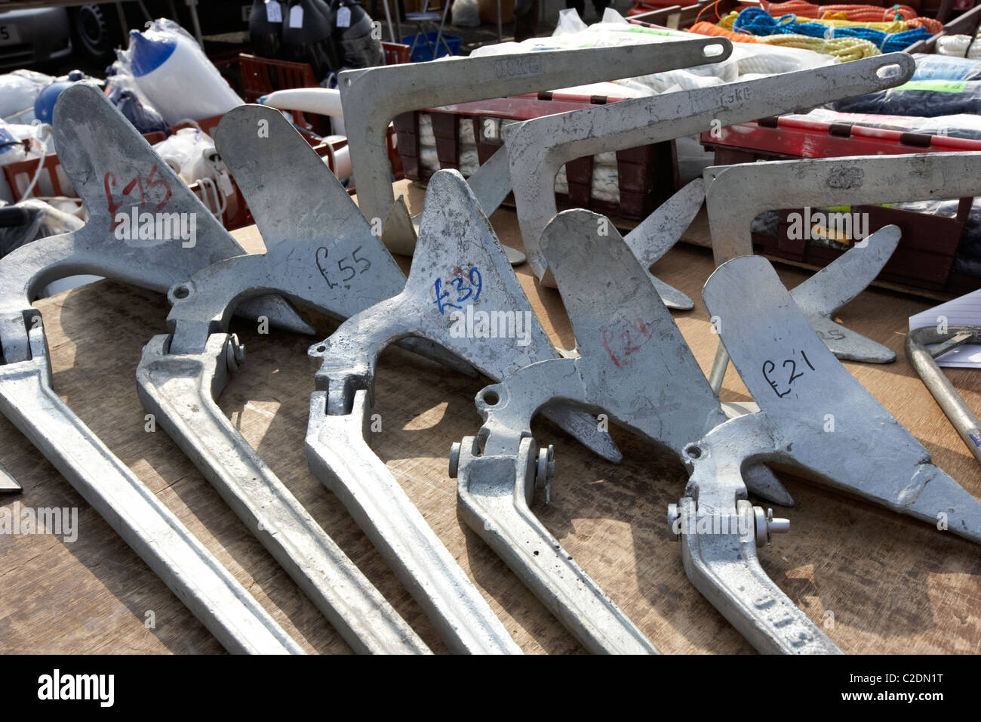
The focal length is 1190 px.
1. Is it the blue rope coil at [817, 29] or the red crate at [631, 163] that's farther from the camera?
blue rope coil
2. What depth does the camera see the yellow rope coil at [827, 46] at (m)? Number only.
2.25
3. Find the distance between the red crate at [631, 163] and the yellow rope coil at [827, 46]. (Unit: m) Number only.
0.63
